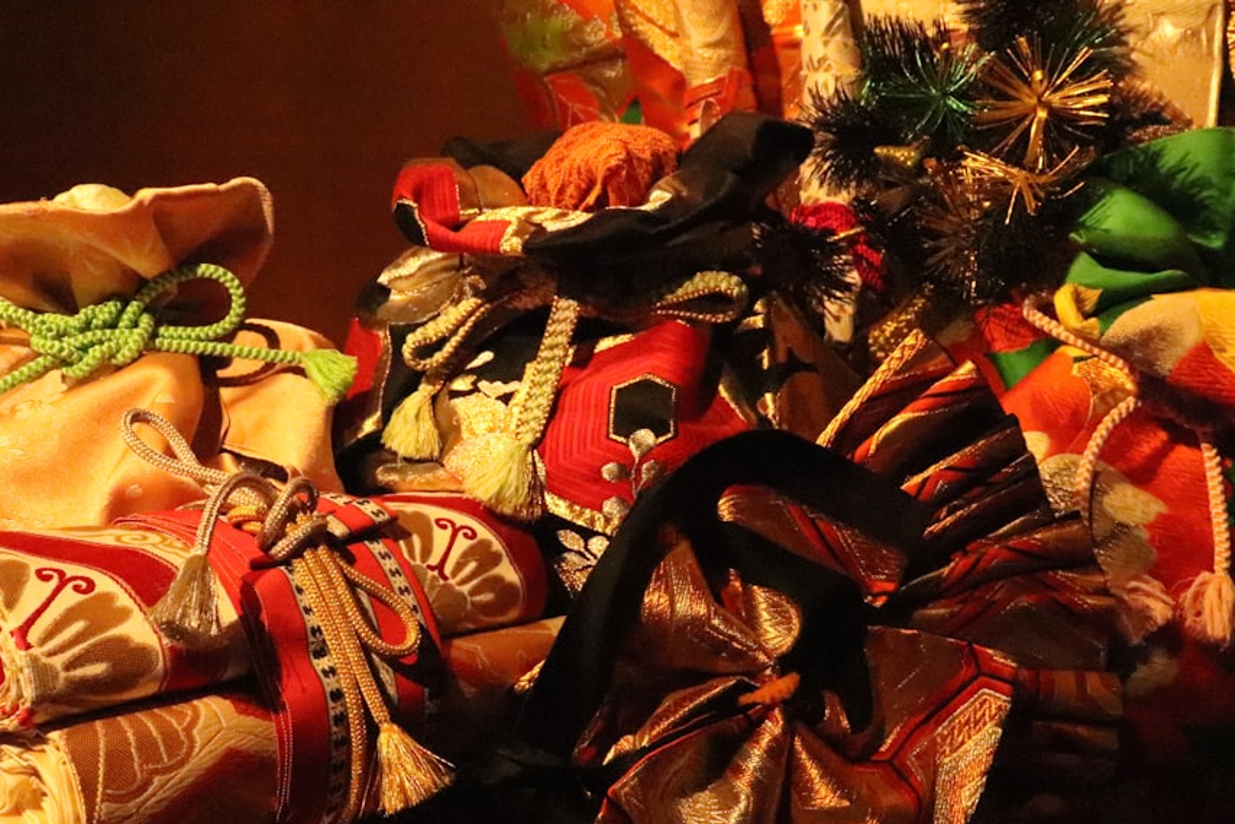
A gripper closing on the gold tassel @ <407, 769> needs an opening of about 3.1 cm.
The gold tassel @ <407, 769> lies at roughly 88.6 cm from the camera.
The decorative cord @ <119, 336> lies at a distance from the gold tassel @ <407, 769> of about 34.1 cm.
